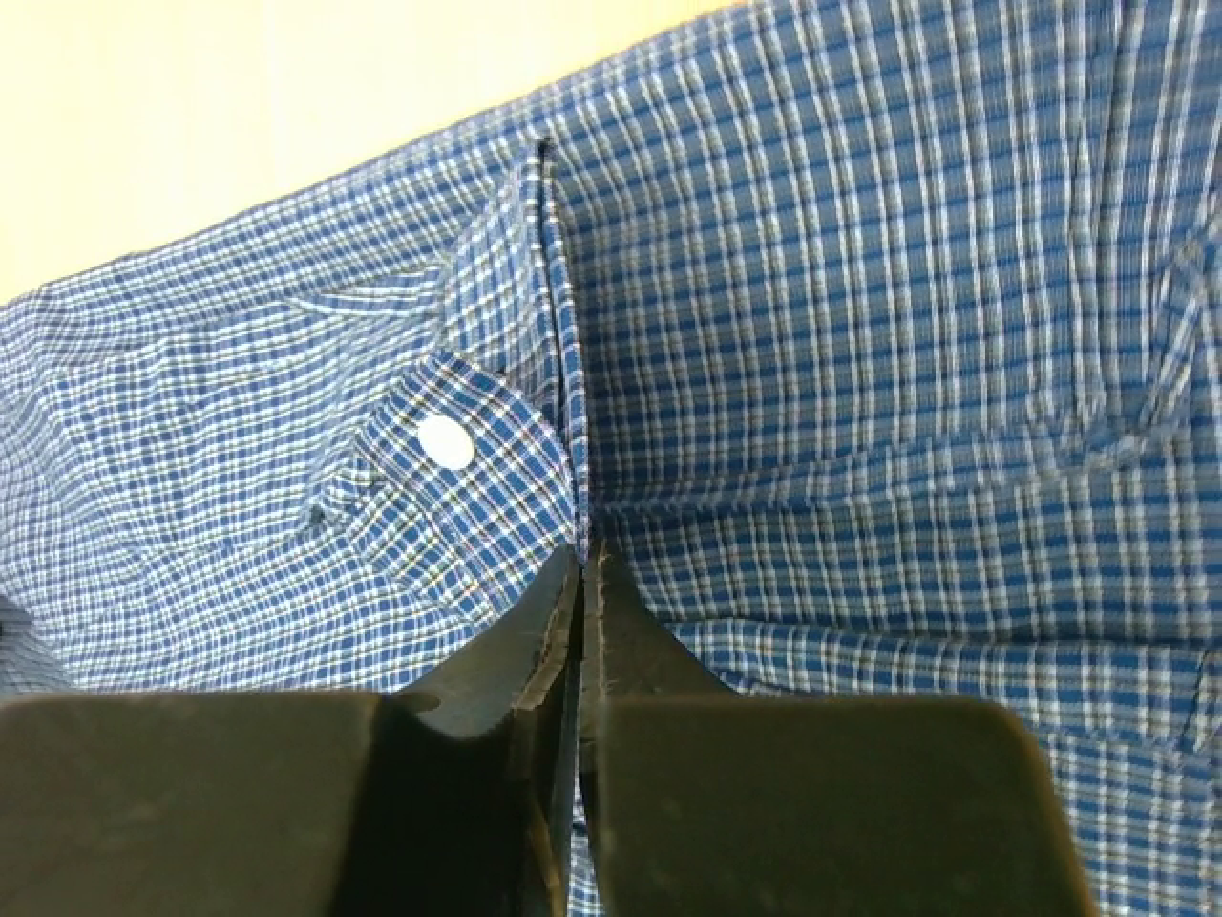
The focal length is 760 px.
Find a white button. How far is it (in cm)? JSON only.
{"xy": [443, 440], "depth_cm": 19.2}
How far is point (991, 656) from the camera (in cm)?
16.3
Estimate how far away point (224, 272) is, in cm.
25.6
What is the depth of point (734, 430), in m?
0.188
